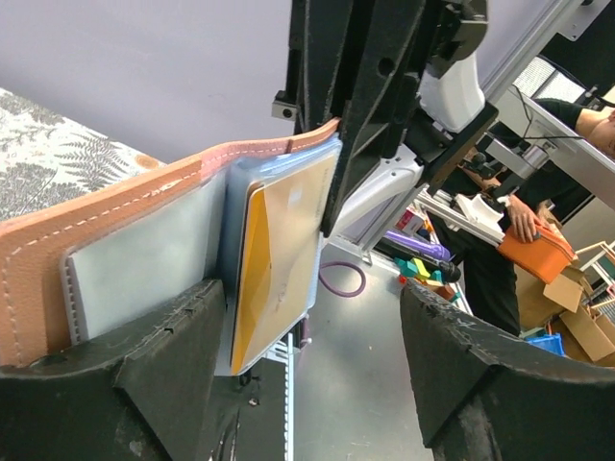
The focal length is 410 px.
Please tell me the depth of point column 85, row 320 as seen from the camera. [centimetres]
about 9.3 cm
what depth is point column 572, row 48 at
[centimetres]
about 73.9 cm
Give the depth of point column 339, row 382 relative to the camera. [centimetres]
about 55.6 cm
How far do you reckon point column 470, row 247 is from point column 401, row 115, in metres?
about 1.366 m
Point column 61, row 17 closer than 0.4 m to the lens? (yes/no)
no
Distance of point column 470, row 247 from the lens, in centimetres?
about 147.2 cm
